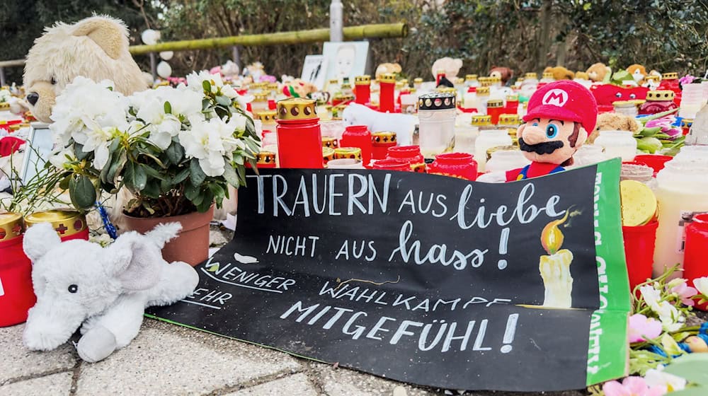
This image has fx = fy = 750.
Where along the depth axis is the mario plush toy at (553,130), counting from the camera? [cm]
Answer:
Roughly 99.4 centimeters from the viewpoint.
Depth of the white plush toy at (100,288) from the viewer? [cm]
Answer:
Estimated at 95.0 centimeters.
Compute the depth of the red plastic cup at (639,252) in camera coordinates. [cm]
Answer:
Around 97.3 centimeters.
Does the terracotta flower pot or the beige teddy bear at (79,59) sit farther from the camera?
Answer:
The beige teddy bear is further away.
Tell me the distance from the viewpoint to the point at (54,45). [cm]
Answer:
The camera is 134.4 centimeters from the point at (54,45).
